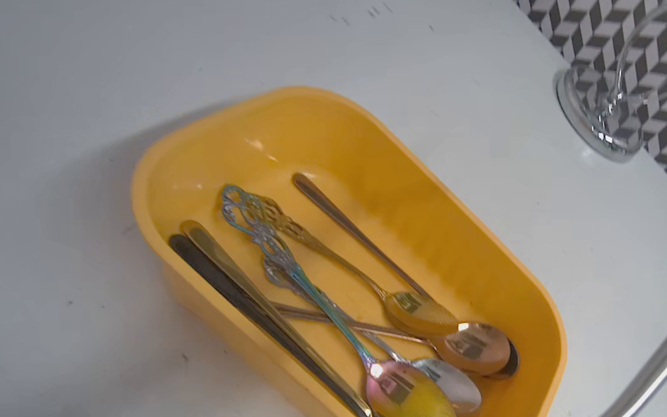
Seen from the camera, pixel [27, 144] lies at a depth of 31 centimetres.
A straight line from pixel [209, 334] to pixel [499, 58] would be 50 centimetres long.
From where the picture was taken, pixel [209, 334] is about 27 centimetres away.
